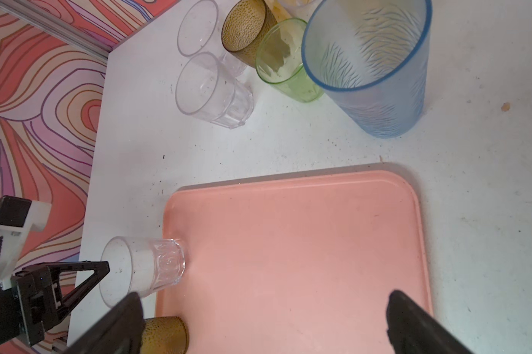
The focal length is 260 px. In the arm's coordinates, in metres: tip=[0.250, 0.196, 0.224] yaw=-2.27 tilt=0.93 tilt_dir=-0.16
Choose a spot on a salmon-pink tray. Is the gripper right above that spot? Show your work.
Salmon-pink tray: at (304, 250)
Spot straight below the gripper: (374, 264)
Gap right in the image ≈ -0.077 m
Gap up in the image ≈ 0.012 m
Image right, in the arm's axes = (cos(yaw), sin(yaw)) = (cos(-2.27), sin(-2.27)) = (-0.644, -0.765)
Image up, in the arm's axes = (-sin(yaw), cos(yaw)) = (0.765, -0.644)
Move = gap right · image right + gap up · image up = -0.077 · (-0.644, -0.765) + 0.012 · (0.765, -0.644) = (0.059, 0.051) m
Target = tip + move = (0.250, 0.196) + (0.059, 0.051) = (0.309, 0.247) m
Length of the move = √(0.059² + 0.051²) = 0.078 m
Lined up (within 0.02 m)? 0.078 ≥ 0.02, so no
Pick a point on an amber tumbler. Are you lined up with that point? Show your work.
Amber tumbler: at (164, 340)
Spot straight below the gripper: (374, 264)
Gap right in the image ≈ -0.264 m
Gap up in the image ≈ -0.095 m
Image right, in the arm's axes = (cos(yaw), sin(yaw)) = (cos(-2.27), sin(-2.27)) = (-0.644, -0.765)
Image up, in the arm's axes = (-sin(yaw), cos(yaw)) = (0.765, -0.644)
Move = gap right · image right + gap up · image up = -0.264 · (-0.644, -0.765) + (-0.095) · (0.765, -0.644) = (0.097, 0.263) m
Target = tip + move = (0.250, 0.196) + (0.097, 0.263) = (0.347, 0.459) m
Length of the move = √(0.097² + 0.263²) = 0.280 m
Lined up (within 0.02 m)? 0.280 ≥ 0.02, so no
